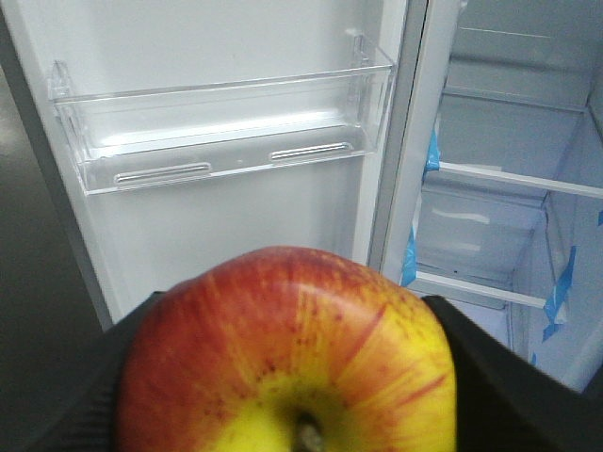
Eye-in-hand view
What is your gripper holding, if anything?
My gripper is holding a round red and yellow fruit that looks like an apple.
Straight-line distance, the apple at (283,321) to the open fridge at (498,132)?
41.7 in
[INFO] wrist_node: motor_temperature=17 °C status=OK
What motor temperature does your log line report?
The log line reports a motor temperature of 17 °C.
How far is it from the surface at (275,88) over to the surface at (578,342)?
27.3 in
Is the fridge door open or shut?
The fridge door is open.
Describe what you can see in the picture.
A shiny red and yellow fruit that looks like an apple is held close to the camera between dark gripper fingers, in front of an open, mostly empty fridge with clear door shelves and bits of blue tape.
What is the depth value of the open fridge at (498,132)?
40.6 in
